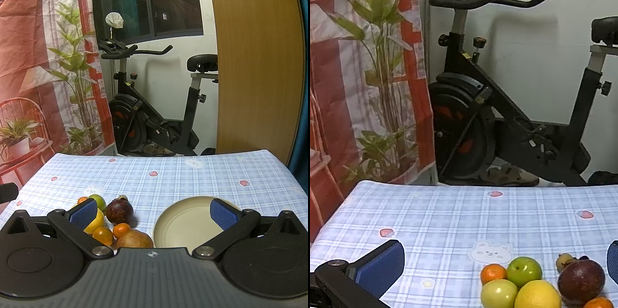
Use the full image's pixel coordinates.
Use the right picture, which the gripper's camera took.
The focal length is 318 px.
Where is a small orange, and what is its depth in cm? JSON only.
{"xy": [493, 274], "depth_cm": 39.0}
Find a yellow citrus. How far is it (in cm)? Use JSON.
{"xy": [536, 305], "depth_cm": 32.7}
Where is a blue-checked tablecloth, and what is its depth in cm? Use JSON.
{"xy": [553, 217], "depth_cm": 54.7}
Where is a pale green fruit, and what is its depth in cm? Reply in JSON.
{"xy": [499, 297], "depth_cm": 34.9}
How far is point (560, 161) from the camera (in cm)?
122.5
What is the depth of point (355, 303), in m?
0.07
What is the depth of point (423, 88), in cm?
120.6
